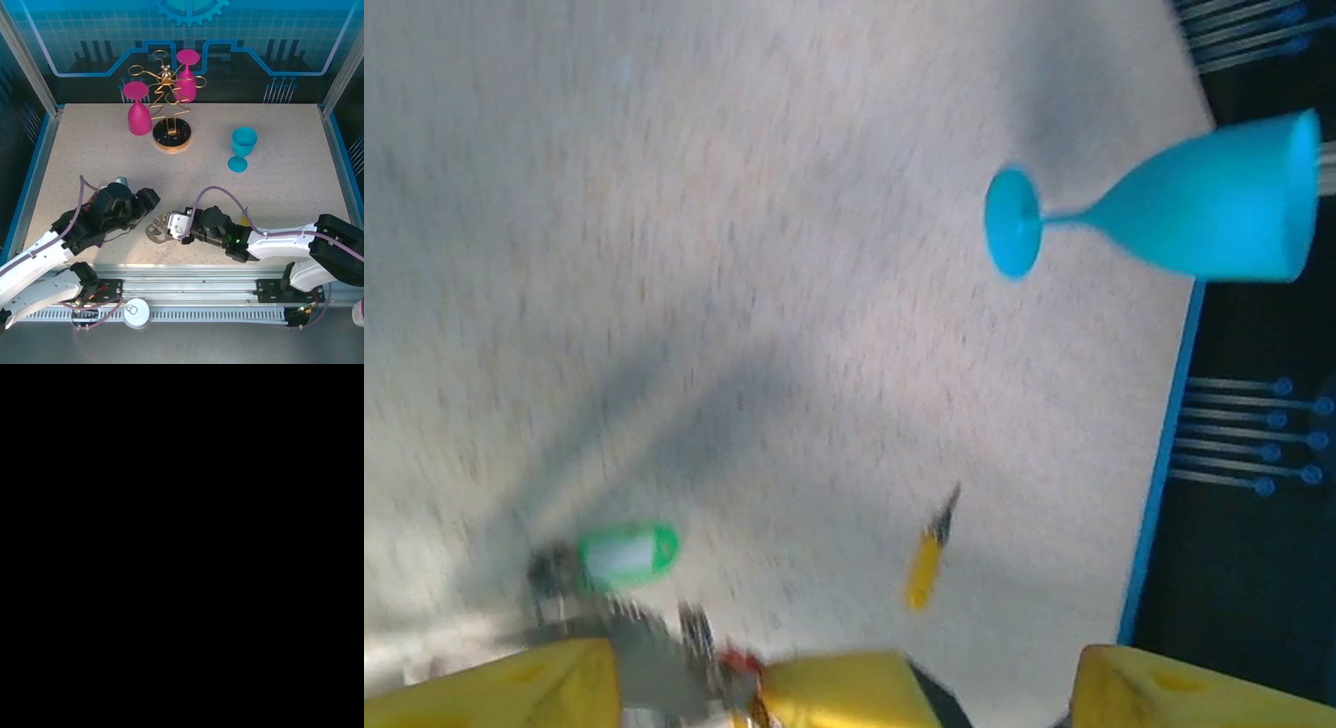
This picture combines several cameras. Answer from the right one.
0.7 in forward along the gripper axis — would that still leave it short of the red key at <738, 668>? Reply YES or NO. YES
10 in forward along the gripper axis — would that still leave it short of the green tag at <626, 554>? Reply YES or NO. NO
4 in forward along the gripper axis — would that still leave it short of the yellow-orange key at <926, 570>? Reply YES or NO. YES
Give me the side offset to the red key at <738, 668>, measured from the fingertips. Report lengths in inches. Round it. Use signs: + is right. -1
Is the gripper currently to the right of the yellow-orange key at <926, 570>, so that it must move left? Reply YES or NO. NO
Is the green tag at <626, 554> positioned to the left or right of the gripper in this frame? left
